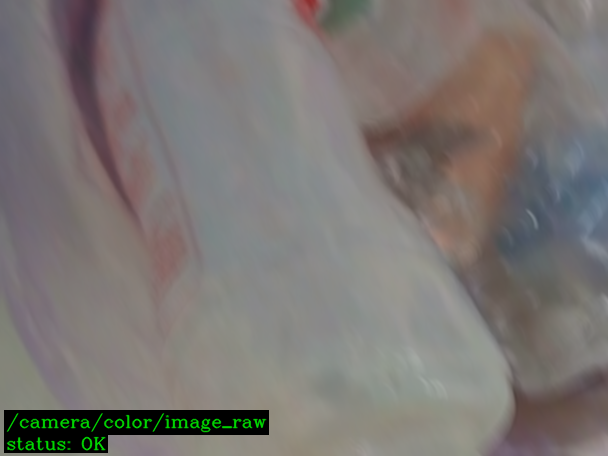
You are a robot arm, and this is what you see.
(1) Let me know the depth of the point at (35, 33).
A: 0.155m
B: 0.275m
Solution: A
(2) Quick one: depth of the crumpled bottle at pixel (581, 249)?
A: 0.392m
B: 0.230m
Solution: B
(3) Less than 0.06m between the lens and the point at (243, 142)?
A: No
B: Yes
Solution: A
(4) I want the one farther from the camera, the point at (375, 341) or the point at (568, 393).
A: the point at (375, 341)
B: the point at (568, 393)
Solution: B
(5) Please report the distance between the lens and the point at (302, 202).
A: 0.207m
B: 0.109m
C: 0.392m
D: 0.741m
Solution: B
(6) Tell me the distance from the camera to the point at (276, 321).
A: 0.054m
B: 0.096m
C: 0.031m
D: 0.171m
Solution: B
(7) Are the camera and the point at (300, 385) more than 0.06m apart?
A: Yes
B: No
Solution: A
